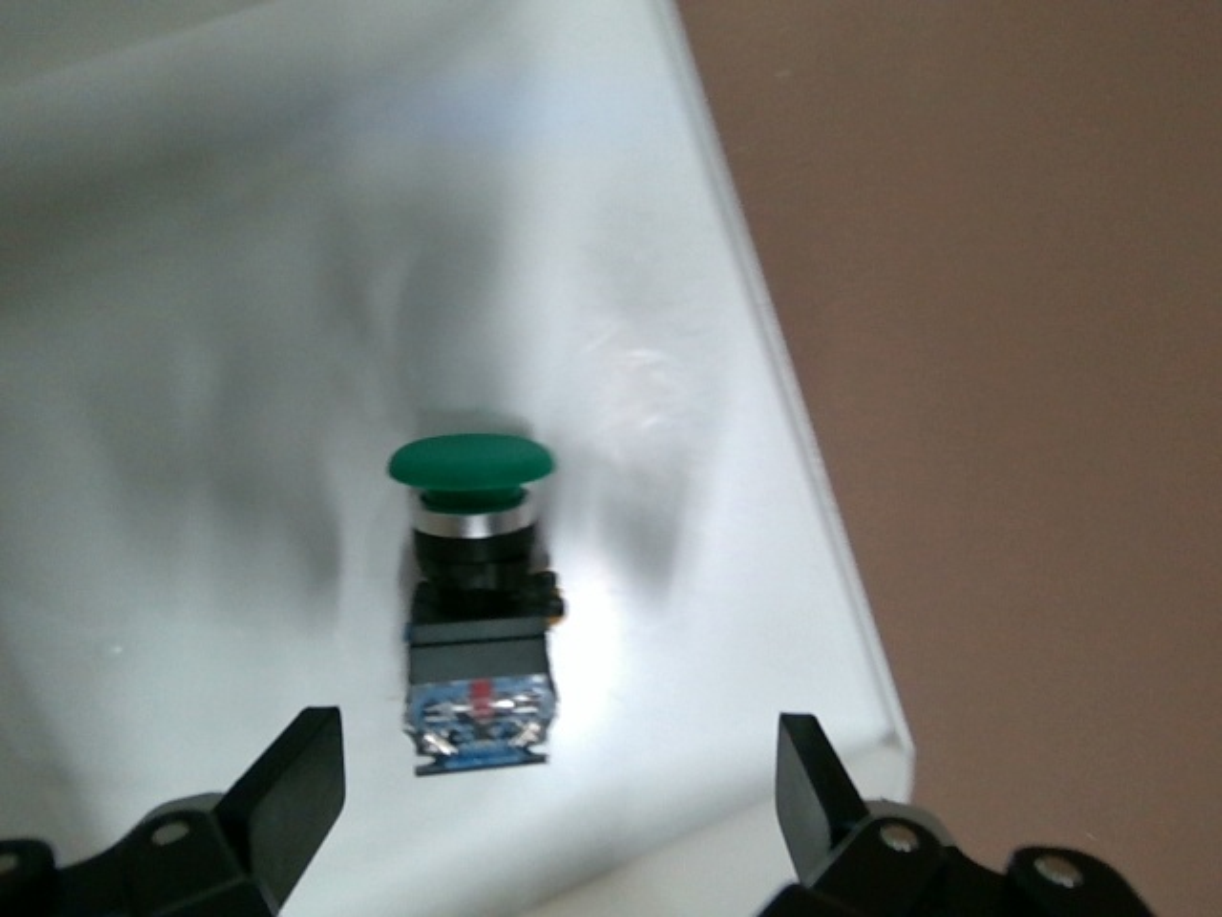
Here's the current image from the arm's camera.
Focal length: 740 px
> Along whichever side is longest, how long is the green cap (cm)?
My estimate is 4.2 centimetres.
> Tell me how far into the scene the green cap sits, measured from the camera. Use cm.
Maybe 19.3 centimetres.
